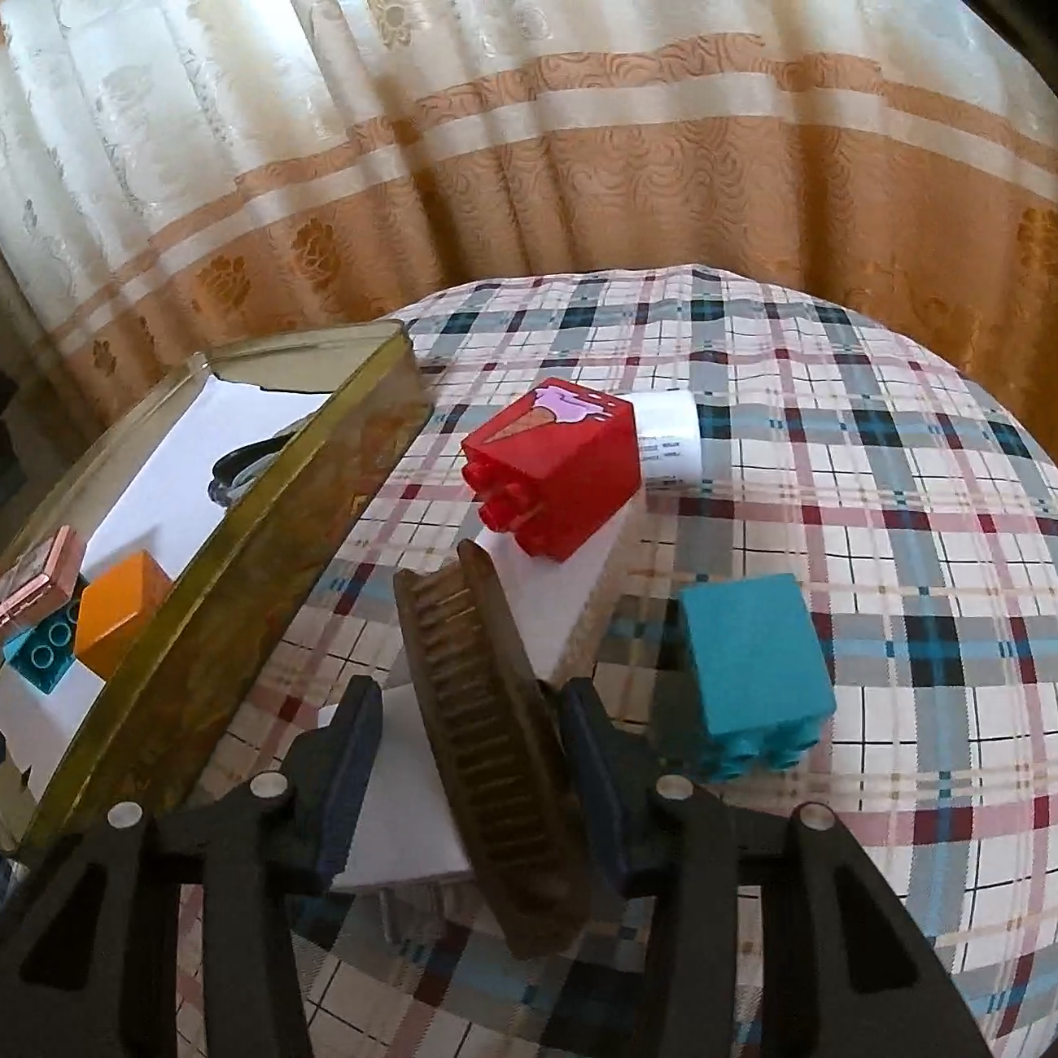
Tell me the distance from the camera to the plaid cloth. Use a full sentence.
The camera sees the plaid cloth at a depth of 12.2 cm.
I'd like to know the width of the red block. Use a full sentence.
The width of the red block is 5.2 cm.
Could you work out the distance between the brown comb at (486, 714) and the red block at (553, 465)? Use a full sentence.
The segment joining the brown comb at (486, 714) and the red block at (553, 465) has a length of 6.0 cm.
